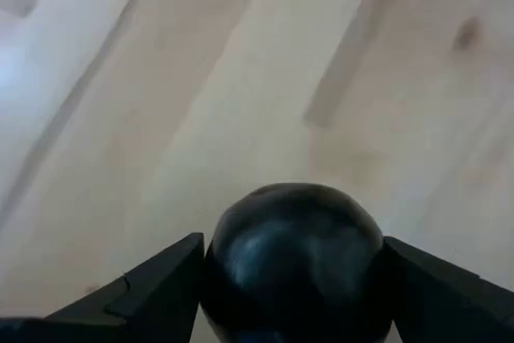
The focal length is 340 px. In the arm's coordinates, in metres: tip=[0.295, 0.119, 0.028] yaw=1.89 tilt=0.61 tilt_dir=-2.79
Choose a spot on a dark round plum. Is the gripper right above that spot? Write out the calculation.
Dark round plum: pixel (294, 275)
Where the gripper would land: (291, 248)
Gap right in the image: about -0.002 m
Gap up in the image: about -0.009 m
Image right, in the arm's axes = (cos(yaw), sin(yaw)) = (cos(1.89), sin(1.89)) = (-0.314, 0.949)
Image up, in the arm's axes = (-sin(yaw), cos(yaw)) = (-0.949, -0.314)
Move = gap right * image right + gap up * image up = -0.002 * (-0.314, 0.949) + (-0.009) * (-0.949, -0.314) = (0.009, 0.001) m
Goal = tip + move = (0.295, 0.119) + (0.009, 0.001) = (0.304, 0.120) m
Length of the move = sqrt(0.009^2 + 0.001^2) = 0.009 m
Lined up (within 0.02 m)? 0.009 < 0.02, so yes
